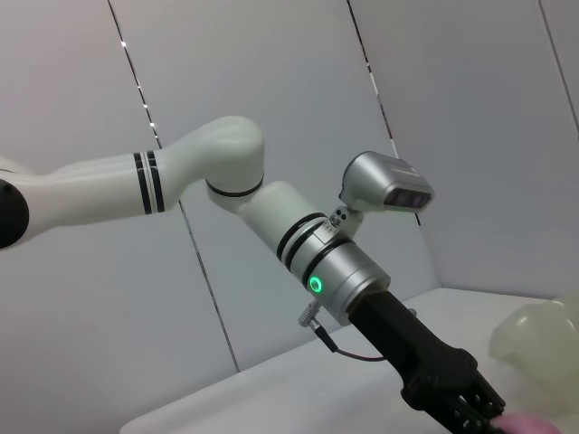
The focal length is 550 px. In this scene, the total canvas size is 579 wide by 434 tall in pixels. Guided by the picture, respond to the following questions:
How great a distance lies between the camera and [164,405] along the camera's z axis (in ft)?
2.857

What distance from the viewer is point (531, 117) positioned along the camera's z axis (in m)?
0.699

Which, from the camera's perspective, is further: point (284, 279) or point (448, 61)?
point (284, 279)

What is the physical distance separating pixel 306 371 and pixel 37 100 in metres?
0.573

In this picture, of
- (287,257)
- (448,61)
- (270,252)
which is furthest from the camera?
(270,252)

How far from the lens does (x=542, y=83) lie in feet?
2.177

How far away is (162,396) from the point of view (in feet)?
2.908

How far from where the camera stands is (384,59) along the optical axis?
0.956 metres

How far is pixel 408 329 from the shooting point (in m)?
0.451

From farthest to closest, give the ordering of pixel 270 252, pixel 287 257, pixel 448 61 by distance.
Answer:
pixel 270 252, pixel 448 61, pixel 287 257

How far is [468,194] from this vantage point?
86.7 cm

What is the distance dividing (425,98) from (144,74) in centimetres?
45.4

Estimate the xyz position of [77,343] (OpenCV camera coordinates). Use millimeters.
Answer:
(-336, 192, 851)

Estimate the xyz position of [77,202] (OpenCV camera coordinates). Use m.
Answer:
(-0.189, -0.013, 0.478)

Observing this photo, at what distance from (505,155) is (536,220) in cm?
9.7

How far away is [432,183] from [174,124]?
44.7 cm

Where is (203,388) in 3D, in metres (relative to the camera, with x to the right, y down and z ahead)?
(-0.152, 0.280, 0.907)

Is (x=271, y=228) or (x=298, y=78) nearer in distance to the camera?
(x=271, y=228)

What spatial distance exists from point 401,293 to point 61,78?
2.232ft

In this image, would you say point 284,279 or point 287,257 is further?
point 284,279

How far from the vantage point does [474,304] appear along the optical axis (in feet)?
2.848

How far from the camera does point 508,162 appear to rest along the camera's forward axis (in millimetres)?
761

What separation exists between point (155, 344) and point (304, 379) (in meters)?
0.264
